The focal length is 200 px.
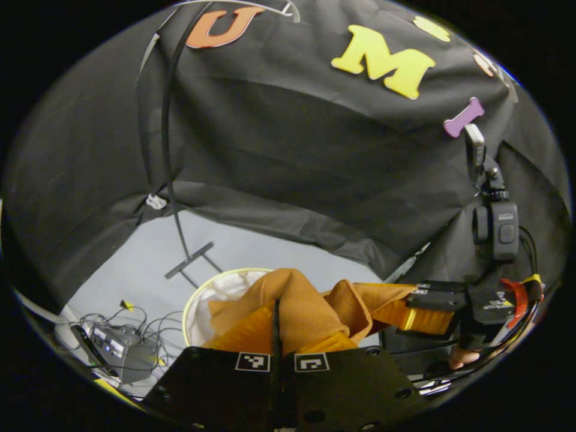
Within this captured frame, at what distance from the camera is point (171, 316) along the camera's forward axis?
0.692 metres

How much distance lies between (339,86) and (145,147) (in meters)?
0.875

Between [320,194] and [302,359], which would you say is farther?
[320,194]

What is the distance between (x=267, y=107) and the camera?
581 mm

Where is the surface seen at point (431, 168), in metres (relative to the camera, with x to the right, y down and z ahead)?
(0.589, -0.224, 0.607)

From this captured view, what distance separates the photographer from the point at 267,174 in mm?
814

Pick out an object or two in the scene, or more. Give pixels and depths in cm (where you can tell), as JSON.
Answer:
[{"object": "round laundry hamper", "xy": [217, 281]}, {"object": "brown-orange garment", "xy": [299, 306], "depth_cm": 12.4}]

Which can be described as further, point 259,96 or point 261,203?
point 261,203

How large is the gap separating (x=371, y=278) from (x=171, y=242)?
1278 mm

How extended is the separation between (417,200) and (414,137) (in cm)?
32.4

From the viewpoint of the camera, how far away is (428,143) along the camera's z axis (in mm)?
541

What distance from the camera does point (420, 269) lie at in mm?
818

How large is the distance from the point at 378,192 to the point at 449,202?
359 millimetres

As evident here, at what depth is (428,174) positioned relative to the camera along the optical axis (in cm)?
62.7

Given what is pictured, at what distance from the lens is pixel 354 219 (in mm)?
924

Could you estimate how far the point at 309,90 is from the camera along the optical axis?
51.0 centimetres

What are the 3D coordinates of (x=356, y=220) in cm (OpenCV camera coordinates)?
(34.6, 2.5, 92.2)

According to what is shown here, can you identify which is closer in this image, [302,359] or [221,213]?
[302,359]
